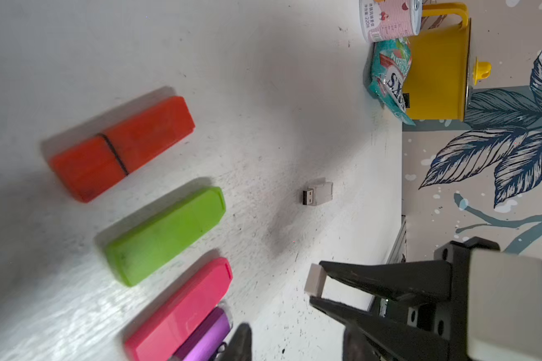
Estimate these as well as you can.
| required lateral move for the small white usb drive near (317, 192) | Right. |
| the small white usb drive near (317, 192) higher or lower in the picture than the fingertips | Higher. |
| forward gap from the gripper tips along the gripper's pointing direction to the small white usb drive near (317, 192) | 0.16m. |
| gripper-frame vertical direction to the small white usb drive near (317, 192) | Down. |
